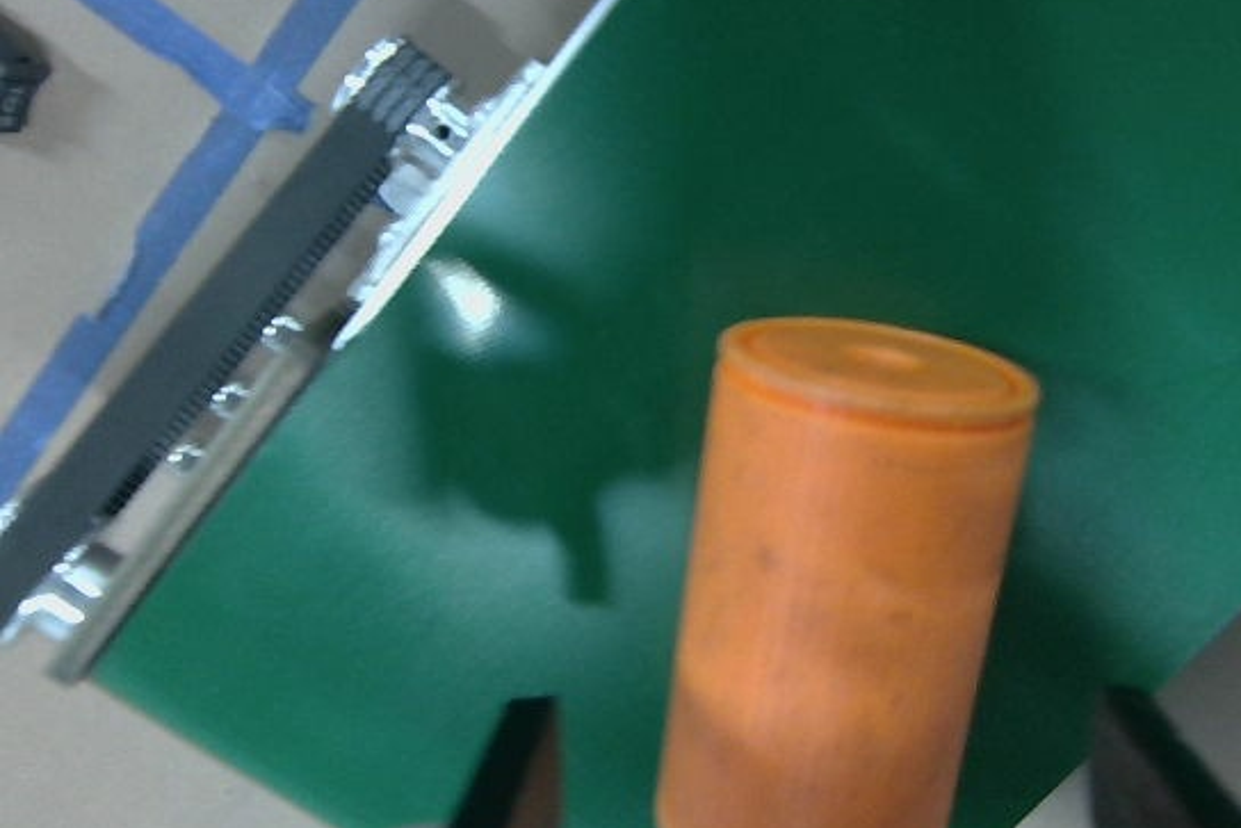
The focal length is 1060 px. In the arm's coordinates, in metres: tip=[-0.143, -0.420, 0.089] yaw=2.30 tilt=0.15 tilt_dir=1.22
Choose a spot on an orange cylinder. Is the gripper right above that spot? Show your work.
Orange cylinder: at (845, 603)
Going straight down, the gripper lands at: (818, 732)
Gap right in the picture ≈ 0.002 m
Gap up in the picture ≈ 0.026 m
Picture right, in the arm's axes = (cos(yaw), sin(yaw)) = (cos(2.30), sin(2.30)) = (-0.666, 0.746)
Picture up, in the arm's axes = (-sin(yaw), cos(yaw)) = (-0.746, -0.666)
Move = gap right · picture right + gap up · picture up = 0.002 · (-0.666, 0.746) + 0.026 · (-0.746, -0.666) = (-0.021, -0.016) m
Target = tip + move = (-0.143, -0.420) + (-0.021, -0.016) = (-0.164, -0.436) m
Length of the move = √((-0.021)² + (-0.016)²) = 0.026 m
Lined up (within 0.02 m)? 0.026 ≥ 0.02, so no
